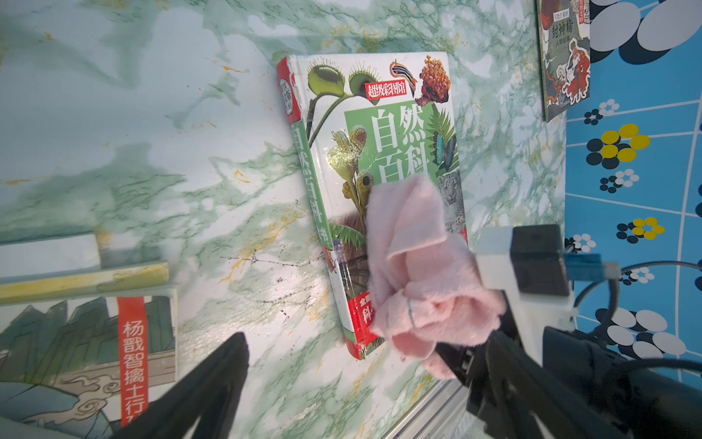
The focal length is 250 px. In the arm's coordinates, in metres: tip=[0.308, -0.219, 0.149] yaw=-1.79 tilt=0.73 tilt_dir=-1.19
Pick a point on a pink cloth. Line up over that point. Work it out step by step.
Pink cloth: at (413, 266)
Going straight down, the gripper lands at: (268, 261)
Error right in the picture ~ 0.087 m
Error up in the picture ~ -0.001 m
Picture right, in the arm's axes = (cos(yaw), sin(yaw)) = (cos(-1.79), sin(-1.79)) = (-0.217, -0.976)
Picture up, in the arm's axes = (-sin(yaw), cos(yaw)) = (0.976, -0.217)
Move = error right * picture right + error up * picture up = 0.087 * (-0.217, -0.976) + (-0.001) * (0.976, -0.217) = (-0.020, -0.085) m
Target = tip + move = (0.308, -0.219) + (-0.020, -0.085) = (0.288, -0.304) m
Distance to move = sqrt((-0.020)**2 + (-0.085)**2) = 0.087 m
Lined up already (within 0.02 m)? 0.087 >= 0.02, so no
